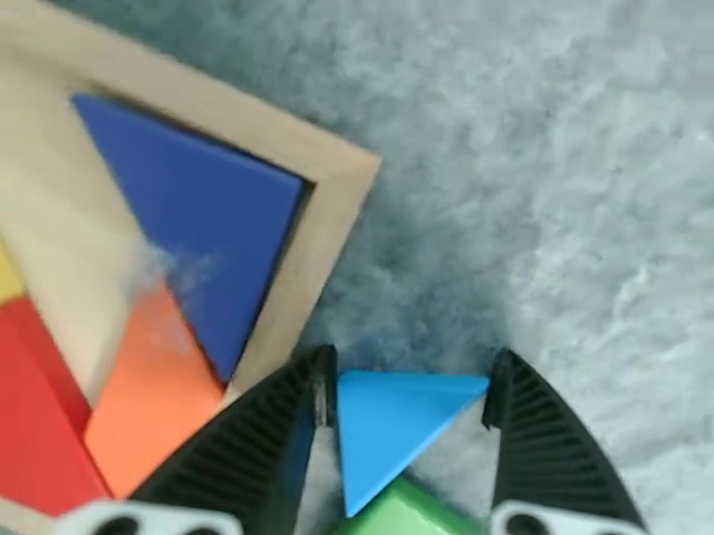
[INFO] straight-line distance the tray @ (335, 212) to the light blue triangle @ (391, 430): 1.9 inches.
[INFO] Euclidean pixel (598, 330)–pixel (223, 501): 3.4 inches.
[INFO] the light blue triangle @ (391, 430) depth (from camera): 4.3 inches.
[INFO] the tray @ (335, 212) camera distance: 4.1 inches.
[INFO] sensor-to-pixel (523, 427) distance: 3.7 inches.
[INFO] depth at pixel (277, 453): 3.5 inches.
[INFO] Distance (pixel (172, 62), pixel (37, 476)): 3.9 inches.
